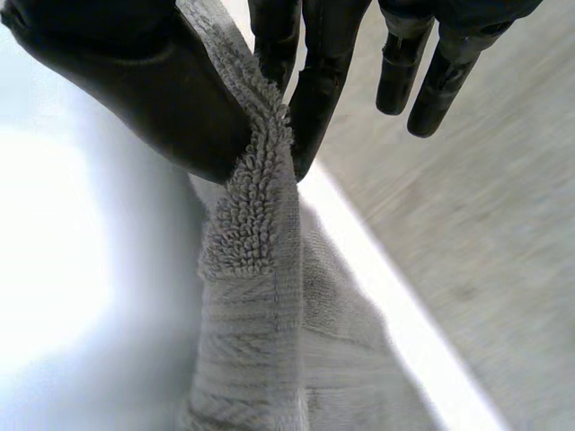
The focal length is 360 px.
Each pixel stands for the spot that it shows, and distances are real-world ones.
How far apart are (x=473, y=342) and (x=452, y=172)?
10.73 inches

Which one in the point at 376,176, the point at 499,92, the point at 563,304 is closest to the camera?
the point at 563,304

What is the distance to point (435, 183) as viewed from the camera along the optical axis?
61.2 cm

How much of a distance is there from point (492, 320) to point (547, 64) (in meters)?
0.396

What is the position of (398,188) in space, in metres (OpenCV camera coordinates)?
(0.211, -0.045, 0.655)

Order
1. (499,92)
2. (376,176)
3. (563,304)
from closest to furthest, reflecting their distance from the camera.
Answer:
1. (563,304)
2. (499,92)
3. (376,176)

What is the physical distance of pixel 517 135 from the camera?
542 millimetres

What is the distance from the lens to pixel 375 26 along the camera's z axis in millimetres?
742

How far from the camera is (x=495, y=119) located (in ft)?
1.853

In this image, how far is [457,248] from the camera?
57.2 cm

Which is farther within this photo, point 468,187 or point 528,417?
point 468,187

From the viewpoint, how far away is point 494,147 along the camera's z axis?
1.836 ft

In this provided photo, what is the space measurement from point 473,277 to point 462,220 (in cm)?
9.2

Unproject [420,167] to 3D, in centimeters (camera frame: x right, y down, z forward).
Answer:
(24.3, -8.1, 63.4)

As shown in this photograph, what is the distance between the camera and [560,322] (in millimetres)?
475

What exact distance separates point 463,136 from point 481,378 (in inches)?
15.04

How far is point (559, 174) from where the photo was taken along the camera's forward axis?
50.0cm

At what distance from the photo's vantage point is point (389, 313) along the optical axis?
1.607 ft

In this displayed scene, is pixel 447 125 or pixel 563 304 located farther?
pixel 447 125

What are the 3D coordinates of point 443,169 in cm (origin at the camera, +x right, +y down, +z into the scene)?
(27.3, -7.5, 60.7)

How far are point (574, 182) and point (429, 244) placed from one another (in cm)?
21.7

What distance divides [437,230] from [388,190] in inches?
4.60

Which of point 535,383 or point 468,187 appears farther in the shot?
point 468,187
